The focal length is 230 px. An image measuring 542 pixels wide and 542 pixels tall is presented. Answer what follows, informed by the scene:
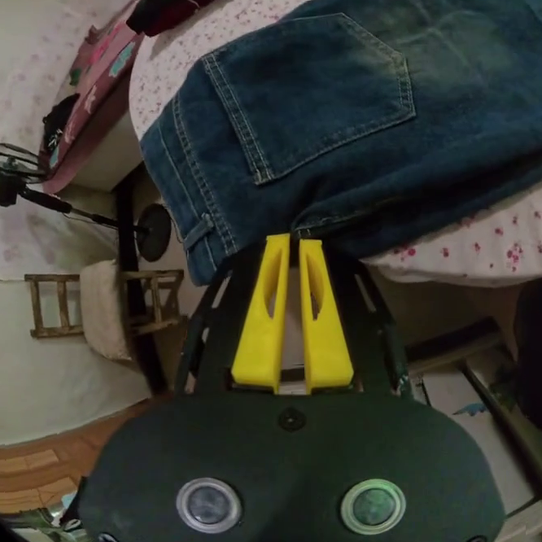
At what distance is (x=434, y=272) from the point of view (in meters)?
0.135

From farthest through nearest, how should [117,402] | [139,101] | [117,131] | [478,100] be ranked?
[117,402], [117,131], [139,101], [478,100]

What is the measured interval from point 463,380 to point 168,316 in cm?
149.2

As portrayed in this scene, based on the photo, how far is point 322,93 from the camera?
0.151m

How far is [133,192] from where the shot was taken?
62.00 inches

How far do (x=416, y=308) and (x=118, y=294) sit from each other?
1213mm

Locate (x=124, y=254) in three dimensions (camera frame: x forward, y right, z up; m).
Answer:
(1.472, -1.057, 0.091)

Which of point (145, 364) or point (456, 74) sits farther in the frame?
point (145, 364)

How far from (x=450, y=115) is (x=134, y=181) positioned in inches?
78.03

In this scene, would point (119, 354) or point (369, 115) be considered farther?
point (119, 354)

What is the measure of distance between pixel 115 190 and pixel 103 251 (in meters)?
0.495

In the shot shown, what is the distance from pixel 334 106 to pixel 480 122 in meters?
0.119

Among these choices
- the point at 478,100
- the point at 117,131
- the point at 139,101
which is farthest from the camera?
the point at 117,131

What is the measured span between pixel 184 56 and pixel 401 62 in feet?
1.150

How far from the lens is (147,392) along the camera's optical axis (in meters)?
1.340

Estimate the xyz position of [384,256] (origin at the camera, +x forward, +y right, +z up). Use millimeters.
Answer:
(158, 84, 9)

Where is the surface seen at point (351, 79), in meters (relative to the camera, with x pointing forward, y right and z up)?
(0.139, 0.064, 0.158)

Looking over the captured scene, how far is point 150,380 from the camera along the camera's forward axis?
4.576ft

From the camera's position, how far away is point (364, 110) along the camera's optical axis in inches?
5.47

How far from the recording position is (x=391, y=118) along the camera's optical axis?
5.15 inches

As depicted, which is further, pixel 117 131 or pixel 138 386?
pixel 138 386

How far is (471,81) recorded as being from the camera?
9.6 cm

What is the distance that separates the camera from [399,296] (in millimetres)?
770
